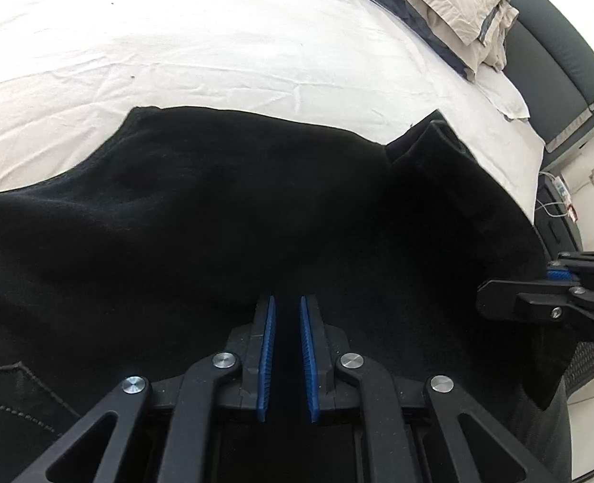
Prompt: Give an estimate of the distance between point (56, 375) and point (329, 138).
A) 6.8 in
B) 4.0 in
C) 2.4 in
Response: A) 6.8 in

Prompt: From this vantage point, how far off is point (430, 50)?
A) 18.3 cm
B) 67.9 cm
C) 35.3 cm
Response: B) 67.9 cm

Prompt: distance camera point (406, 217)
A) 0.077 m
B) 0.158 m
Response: B) 0.158 m

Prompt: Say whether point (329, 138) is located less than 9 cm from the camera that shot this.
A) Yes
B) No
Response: B) No

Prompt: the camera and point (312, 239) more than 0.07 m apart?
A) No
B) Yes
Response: B) Yes

